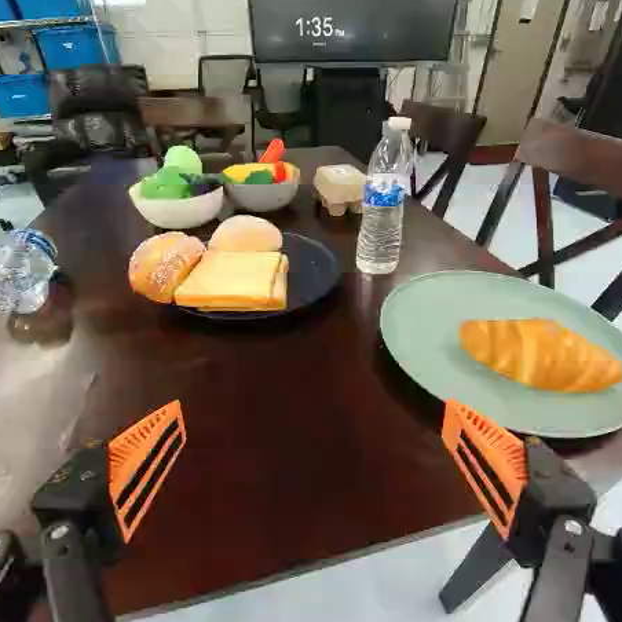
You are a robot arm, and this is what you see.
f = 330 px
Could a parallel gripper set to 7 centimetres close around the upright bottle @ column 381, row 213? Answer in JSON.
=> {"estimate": true}
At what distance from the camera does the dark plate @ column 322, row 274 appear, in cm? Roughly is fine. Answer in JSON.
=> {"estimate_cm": 47}
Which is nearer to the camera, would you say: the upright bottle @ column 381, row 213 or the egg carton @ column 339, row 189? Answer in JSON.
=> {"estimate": "upright bottle"}
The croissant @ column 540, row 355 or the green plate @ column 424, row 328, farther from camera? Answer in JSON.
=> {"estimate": "green plate"}
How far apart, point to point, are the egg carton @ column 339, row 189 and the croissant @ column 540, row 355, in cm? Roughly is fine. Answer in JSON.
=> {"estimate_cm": 46}
